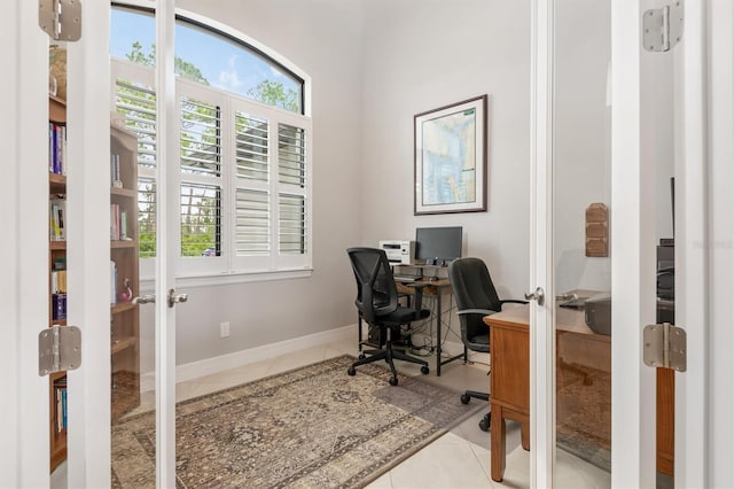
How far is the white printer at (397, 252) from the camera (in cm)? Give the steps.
Opposite edges: (378, 247), (415, 247)
Real size: about 37.8 cm
Size in the image = 415 - 378 = 37 px
Focal length: about 340 px
Distance from the camera = focal length * real size / size in the image = 340 * 37.8 / 37 = 347.4 cm
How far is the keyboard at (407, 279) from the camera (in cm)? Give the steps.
Opposite edges: (394, 279), (421, 279)
Real size: about 27.5 cm
Size in the image = 421 - 394 = 27 px
Distance from the camera = focal length * real size / size in the image = 340 * 27.5 / 27 = 346.3 cm
